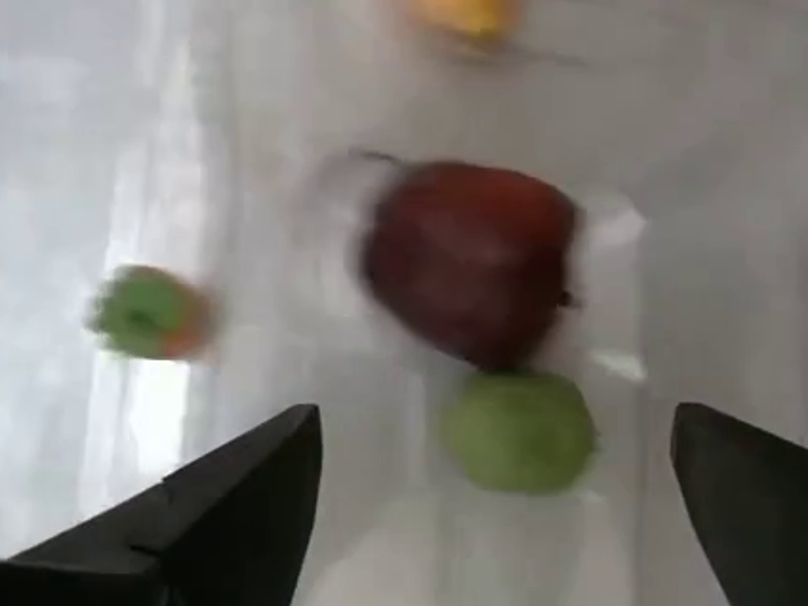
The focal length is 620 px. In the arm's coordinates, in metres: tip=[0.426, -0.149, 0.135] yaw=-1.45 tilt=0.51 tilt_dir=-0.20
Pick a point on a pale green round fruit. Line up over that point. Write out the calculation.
Pale green round fruit: at (517, 420)
Going straight down, the gripper lands at: (408, 422)
Gap right in the picture ≈ 0.027 m
Gap up in the picture ≈ 0.002 m
Picture right, in the arm's axes = (cos(yaw), sin(yaw)) = (cos(-1.45), sin(-1.45)) = (0.121, -0.993)
Picture up, in the arm's axes = (-sin(yaw), cos(yaw)) = (0.993, 0.121)
Move = gap right × picture right + gap up × picture up = 0.027 × (0.121, -0.993) + 0.002 × (0.993, 0.121) = (0.005, -0.027) m
Target = tip + move = (0.426, -0.149) + (0.005, -0.027) = (0.431, -0.176) m
Distance to move = √(0.005² + (-0.027)²) = 0.027 m
Lined up before the move (within 0.02 m)? 0.027 ≥ 0.02, so no
